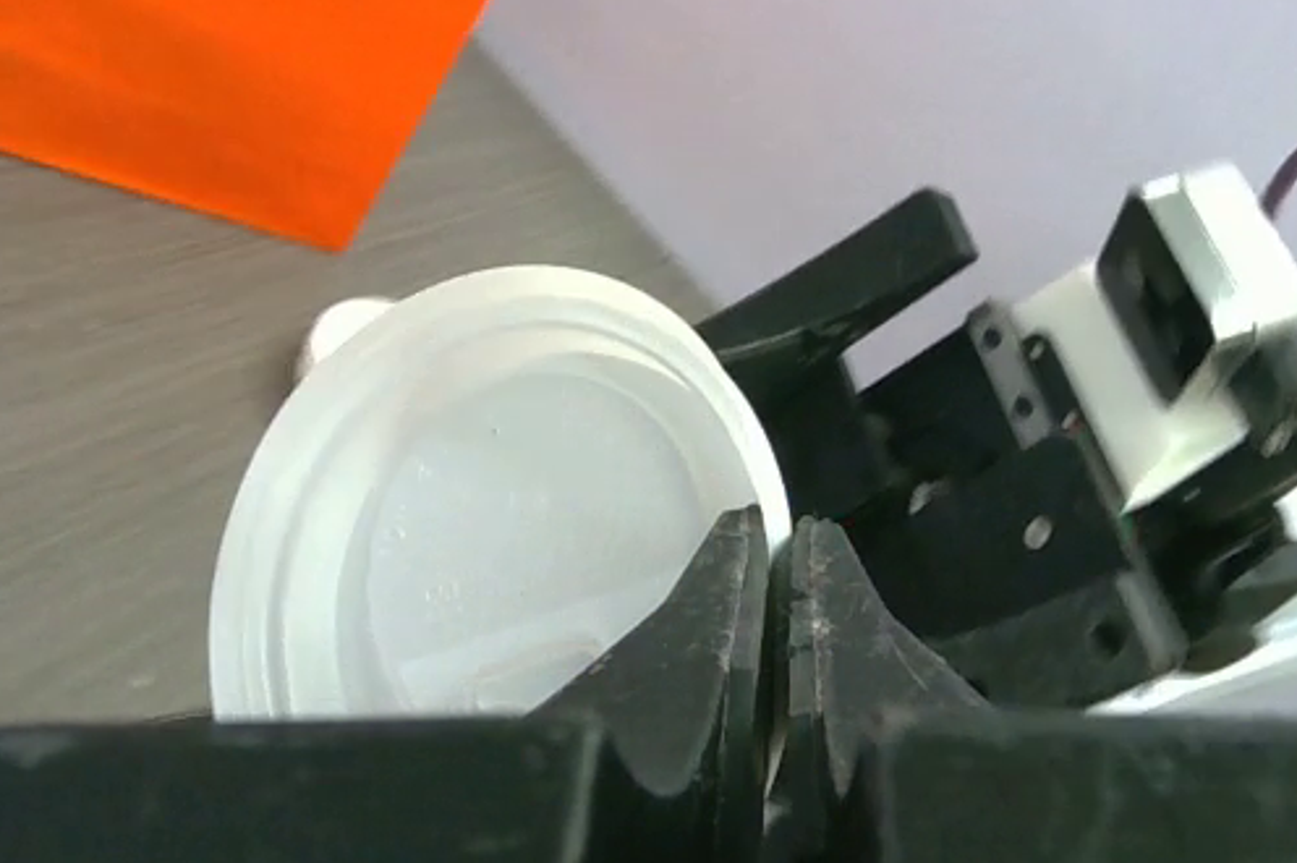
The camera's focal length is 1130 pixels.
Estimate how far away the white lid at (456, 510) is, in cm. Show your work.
Physical size ≈ 8.5 cm
Edges: (213, 670), (705, 348)
Size in the image = √((705 - 213)² + (670 - 348)²) = 588 px
Depth = focal length × physical size / size in the image = 1130 × 8.5 / 588 = 16.3 cm
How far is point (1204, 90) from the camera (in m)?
0.69
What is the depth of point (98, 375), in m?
0.50
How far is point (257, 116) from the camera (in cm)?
55.5
